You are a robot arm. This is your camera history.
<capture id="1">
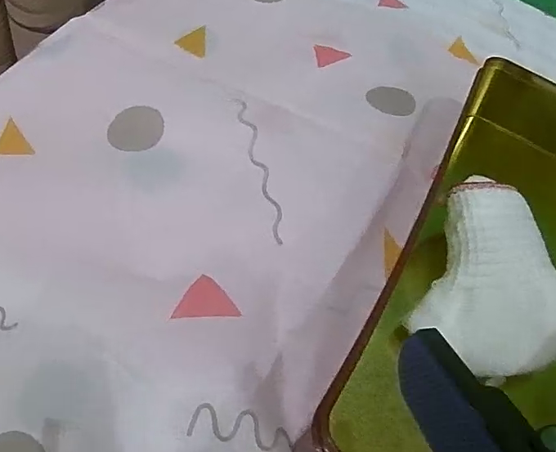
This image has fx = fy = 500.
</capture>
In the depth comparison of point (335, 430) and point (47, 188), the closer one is point (335, 430).
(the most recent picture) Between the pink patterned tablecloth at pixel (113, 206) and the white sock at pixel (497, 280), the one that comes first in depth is the white sock.
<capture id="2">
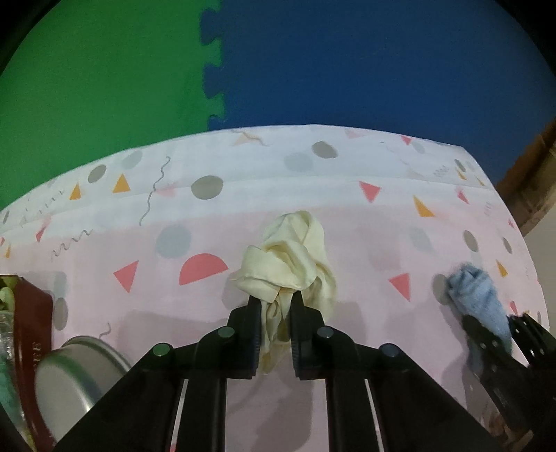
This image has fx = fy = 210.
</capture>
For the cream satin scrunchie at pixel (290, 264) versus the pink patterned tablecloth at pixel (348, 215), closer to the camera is the cream satin scrunchie.
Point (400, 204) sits 207 mm from the camera.
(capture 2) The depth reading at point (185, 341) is 125 mm.
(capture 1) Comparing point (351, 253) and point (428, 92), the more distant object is point (428, 92).
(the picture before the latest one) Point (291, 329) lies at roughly 211 mm from the camera.
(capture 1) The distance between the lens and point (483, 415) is 83 mm.
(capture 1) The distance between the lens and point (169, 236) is 229 mm.
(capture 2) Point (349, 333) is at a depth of 136 mm.
